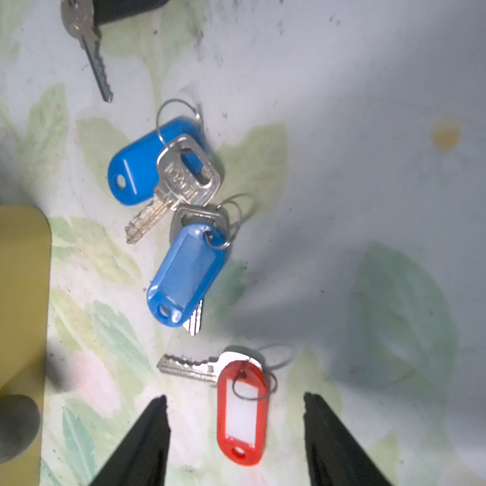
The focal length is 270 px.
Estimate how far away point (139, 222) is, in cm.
12.1
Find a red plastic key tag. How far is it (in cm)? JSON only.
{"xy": [242, 414], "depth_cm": 11.9}
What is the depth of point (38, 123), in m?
0.13
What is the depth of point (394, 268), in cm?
9.0
